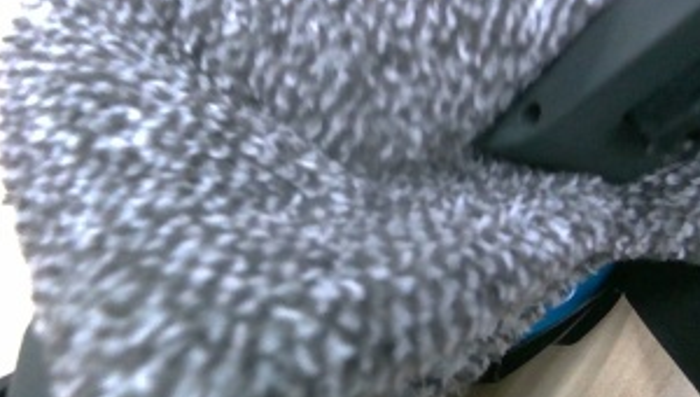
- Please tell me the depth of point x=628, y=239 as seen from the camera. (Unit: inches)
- 2.5 inches
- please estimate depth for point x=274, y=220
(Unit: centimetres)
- 5.2 centimetres
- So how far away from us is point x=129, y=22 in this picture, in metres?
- 0.056 metres
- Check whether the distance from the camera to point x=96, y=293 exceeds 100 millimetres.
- No
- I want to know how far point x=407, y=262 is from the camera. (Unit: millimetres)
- 50 millimetres
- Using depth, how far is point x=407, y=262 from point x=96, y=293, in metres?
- 0.027 metres
